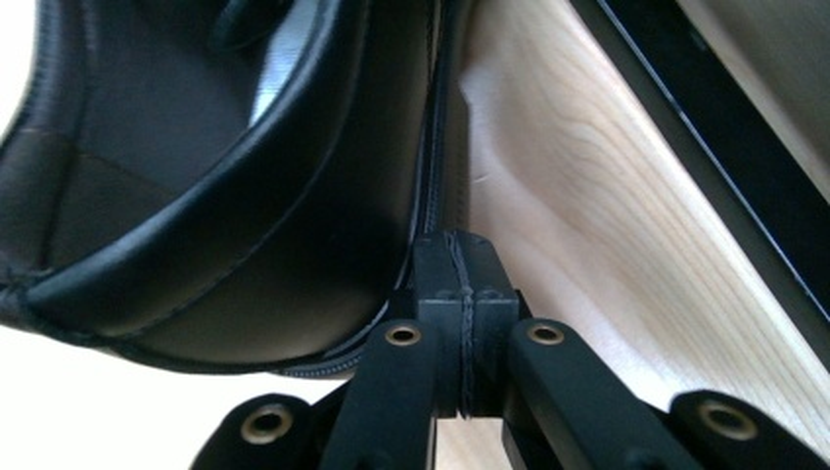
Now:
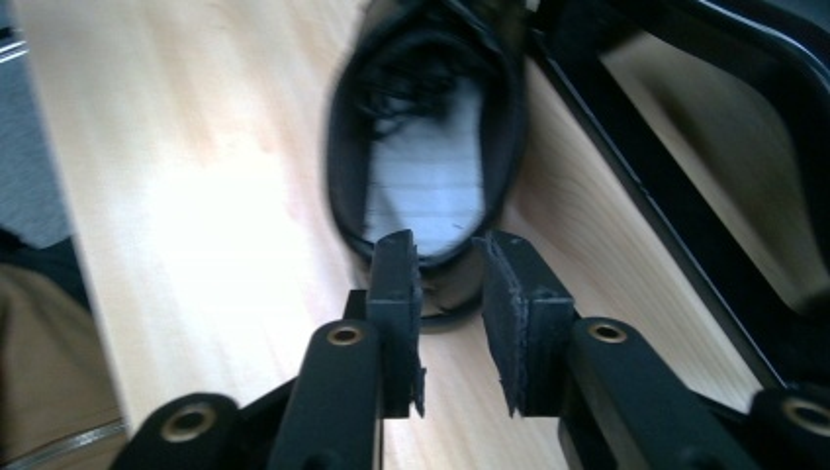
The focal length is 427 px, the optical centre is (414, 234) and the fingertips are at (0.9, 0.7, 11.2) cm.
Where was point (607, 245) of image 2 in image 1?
[642, 220]
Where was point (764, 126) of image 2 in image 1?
out of view
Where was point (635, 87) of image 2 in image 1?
out of view
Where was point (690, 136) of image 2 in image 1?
[755, 56]
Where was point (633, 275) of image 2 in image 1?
[677, 260]
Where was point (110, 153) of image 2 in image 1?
out of view
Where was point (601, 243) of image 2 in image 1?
[634, 218]
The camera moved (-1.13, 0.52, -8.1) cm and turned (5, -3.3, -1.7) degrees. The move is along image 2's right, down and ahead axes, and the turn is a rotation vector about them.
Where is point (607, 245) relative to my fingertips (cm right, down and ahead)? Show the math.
In image 1: (642, 220)
Lens distortion: small
Corrected for the turn = (642, 220) rotated by (-5, 3.3, 1.7) degrees = (675, 265)
Disparity in x = 675 − 607 = 68 px
Pixels from centre = 675 − 414 = 261 px
Depth = (focal length × move right − pixels from centre × move ahead) / disparity = (427 × (-1.13) − 261 × (-8.1)) / 68 = (-482.51 − (-2114.1)) / 68 = 1631.59 / 68 = 24.0 cm
Right of the camera = (x − centre x) × depth / focal length = (607 − 414) × 24.0 / 427 = 10.8 cm
Down from the camera = (y − centre y) × depth / focal length = (245 − 234) × 24.0 / 427 = 0.6 cm
From the fingertips = (right, down, depth) − fingertips = (10.8, 0.6, 24.0) − (0.9, 0.7, 11.2) = (9.9, -0.1, 12.8) cm
If I closed now, would that point be between the fingertips? no
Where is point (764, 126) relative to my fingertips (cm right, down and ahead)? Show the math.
In image 1: out of view, so can't triangulate
Depth by eye ≈ 25.3 cm
Right of the camera ≈ 21.0 cm
Down from the camera ≈ -6.5 cm
From the fingertips = (right, down, depth) − fingertips = (21.0, -6.5, 25.3) − (0.9, 0.7, 11.2) = (20.1, -7.2, 14.1) cm
If I closed now, would that point be between the fingertips? no
